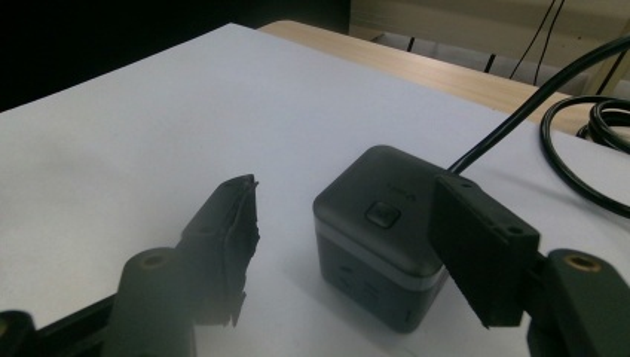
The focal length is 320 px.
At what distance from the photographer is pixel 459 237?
84 millimetres

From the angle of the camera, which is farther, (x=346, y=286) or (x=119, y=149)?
(x=119, y=149)

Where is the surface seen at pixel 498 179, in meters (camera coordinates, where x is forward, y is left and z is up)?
(0.223, -0.127, -0.001)

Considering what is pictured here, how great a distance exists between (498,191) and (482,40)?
4.174 ft

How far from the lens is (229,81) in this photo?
35.7cm

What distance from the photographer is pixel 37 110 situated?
341mm

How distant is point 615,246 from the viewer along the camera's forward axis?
181 millimetres

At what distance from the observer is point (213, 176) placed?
24.7cm

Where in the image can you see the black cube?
(382, 229)

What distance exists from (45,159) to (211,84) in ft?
0.55

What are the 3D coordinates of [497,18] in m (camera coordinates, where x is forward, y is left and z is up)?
(1.169, -0.666, 0.582)

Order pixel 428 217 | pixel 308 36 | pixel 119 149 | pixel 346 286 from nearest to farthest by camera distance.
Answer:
pixel 428 217
pixel 346 286
pixel 119 149
pixel 308 36

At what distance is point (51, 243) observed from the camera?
0.694 ft

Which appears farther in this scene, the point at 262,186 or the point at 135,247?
the point at 262,186

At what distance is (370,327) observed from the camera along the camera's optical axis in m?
0.16

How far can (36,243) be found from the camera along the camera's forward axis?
212 millimetres

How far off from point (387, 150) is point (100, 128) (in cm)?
28.3
